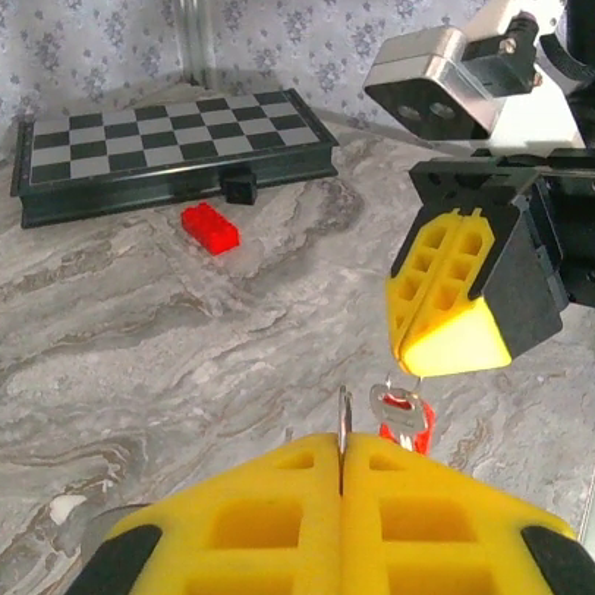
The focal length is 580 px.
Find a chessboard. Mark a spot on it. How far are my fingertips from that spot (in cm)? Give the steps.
Where the fingertips would meet: at (339, 469), depth: about 9.3 cm
Chessboard: at (87, 164), depth: about 62.6 cm
Ahead = object depth - fingertip depth = 62.6 - 9.3 = 53.3 cm
Right of the fingertips: about -26.8 cm
Down from the fingertips: about -13.1 cm
Distance = sqrt(ahead^2 + right^2 + down^2) = sqrt(53.3^2 + (-26.8)^2 + (-13.1)^2) = 61.1 cm
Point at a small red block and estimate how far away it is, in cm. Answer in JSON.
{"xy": [201, 219], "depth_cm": 58.6}
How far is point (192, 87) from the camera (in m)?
0.953
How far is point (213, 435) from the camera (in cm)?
40.8
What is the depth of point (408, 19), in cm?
77.0
